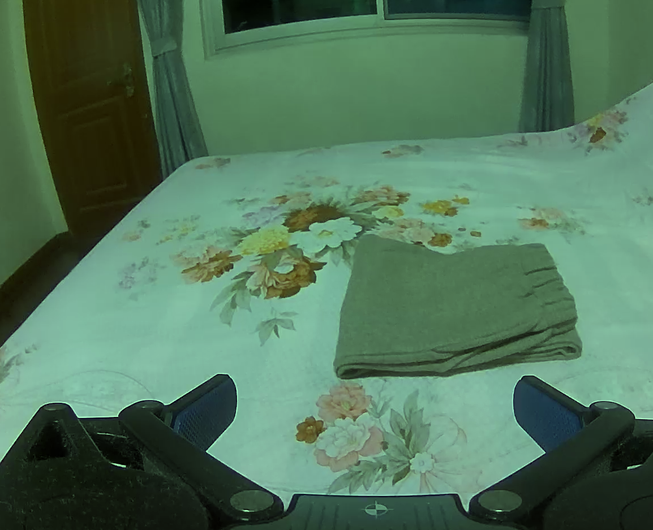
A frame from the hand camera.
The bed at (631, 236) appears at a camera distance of 64.0 centimetres.
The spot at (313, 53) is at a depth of 190.0 centimetres.
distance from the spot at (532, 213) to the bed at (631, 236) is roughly 21.2 centimetres
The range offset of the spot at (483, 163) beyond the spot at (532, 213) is 29.3 centimetres.
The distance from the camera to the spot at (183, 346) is 57.1 centimetres.
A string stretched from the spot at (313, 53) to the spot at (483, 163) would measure 123.3 centimetres.
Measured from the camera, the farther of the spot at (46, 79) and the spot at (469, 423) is the spot at (46, 79).
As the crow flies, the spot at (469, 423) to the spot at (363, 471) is 12.0 centimetres.
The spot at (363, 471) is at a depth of 36.4 centimetres.
